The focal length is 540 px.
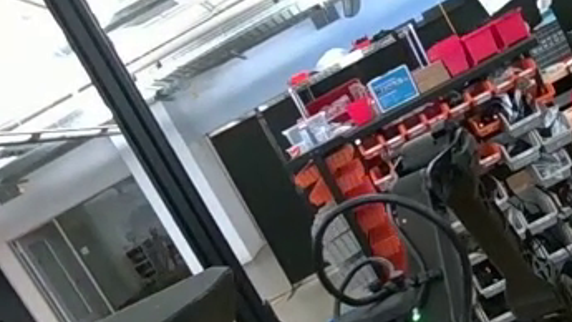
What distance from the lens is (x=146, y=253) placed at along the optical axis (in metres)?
5.280

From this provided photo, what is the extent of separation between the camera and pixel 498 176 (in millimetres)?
2248

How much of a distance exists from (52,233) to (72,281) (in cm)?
47.8

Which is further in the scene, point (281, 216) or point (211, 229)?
point (281, 216)

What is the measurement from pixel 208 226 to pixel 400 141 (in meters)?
1.715

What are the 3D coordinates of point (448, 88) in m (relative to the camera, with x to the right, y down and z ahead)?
(0.682, -0.302, 2.193)

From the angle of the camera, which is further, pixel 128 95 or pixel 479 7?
pixel 479 7

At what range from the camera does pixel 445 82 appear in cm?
219.0

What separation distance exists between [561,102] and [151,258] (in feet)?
13.290

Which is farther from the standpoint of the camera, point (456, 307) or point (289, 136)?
point (289, 136)

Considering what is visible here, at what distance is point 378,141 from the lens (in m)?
2.402

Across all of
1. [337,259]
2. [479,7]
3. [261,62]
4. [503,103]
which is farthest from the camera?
[261,62]

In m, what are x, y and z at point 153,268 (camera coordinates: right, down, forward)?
(-1.220, 1.018, 5.266)

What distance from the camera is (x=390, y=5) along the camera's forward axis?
4.912 m

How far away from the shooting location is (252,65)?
519.7cm

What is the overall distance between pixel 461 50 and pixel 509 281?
5.669 ft

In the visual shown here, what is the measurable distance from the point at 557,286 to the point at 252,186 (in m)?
4.080

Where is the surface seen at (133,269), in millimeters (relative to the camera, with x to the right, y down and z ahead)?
(-1401, 1031, 5274)

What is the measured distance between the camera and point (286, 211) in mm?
4635

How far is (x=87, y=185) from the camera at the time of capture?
529.9 centimetres

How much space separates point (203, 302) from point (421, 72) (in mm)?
2261

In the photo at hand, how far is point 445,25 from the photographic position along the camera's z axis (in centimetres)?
466.4

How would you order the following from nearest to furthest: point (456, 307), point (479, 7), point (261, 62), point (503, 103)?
point (456, 307), point (503, 103), point (479, 7), point (261, 62)
